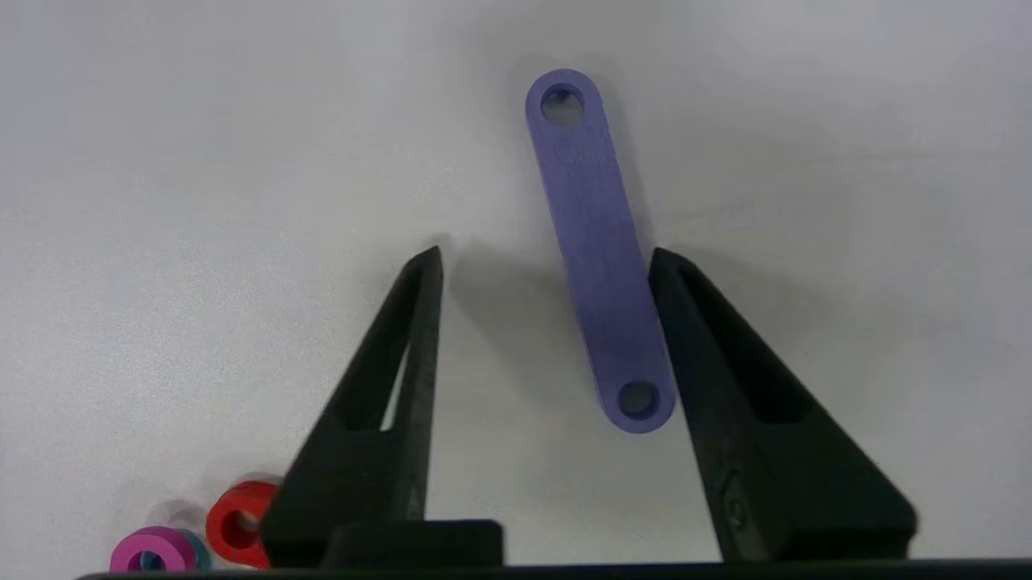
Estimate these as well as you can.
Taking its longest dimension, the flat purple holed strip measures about 8.9 centimetres.
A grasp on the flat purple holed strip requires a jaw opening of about 1.8 centimetres.
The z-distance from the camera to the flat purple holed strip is 12.4 centimetres.
